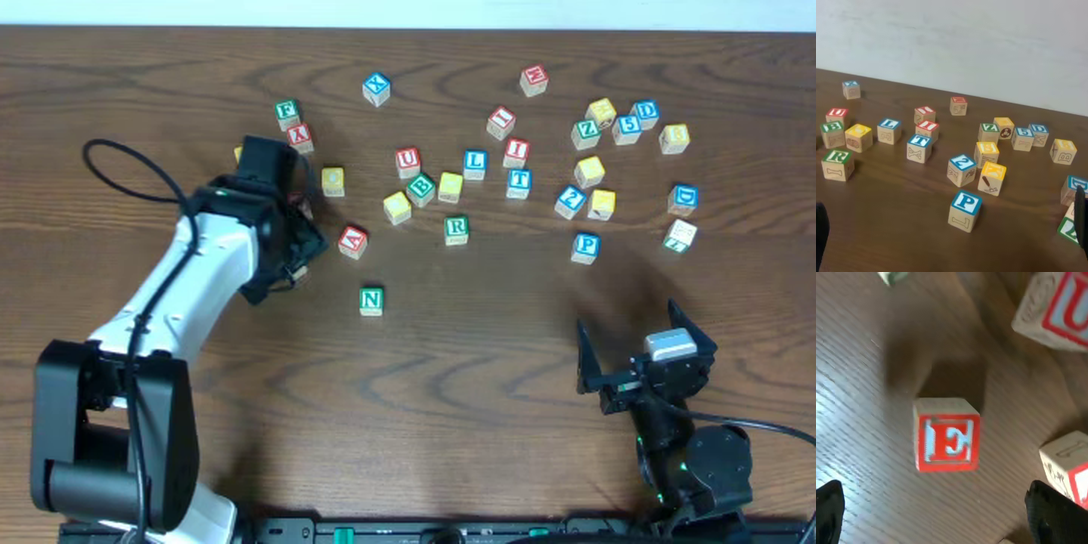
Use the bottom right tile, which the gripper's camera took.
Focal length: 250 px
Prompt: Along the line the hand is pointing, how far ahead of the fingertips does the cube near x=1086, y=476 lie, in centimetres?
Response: 3 centimetres

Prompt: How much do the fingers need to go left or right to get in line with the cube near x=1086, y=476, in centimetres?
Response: 8 centimetres right

